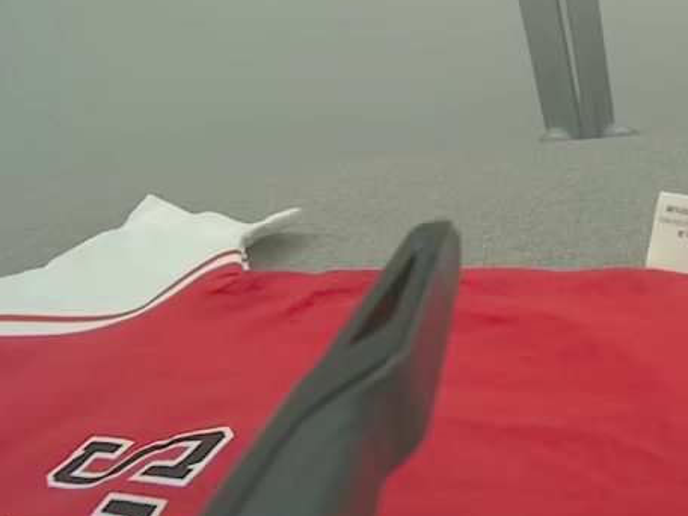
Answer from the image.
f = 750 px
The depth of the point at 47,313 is 41.0 cm.
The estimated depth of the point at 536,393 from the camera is 26.2 cm.
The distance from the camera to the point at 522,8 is 69.0 cm.
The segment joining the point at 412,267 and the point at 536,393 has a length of 18.0 cm.
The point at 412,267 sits 9.8 cm from the camera.
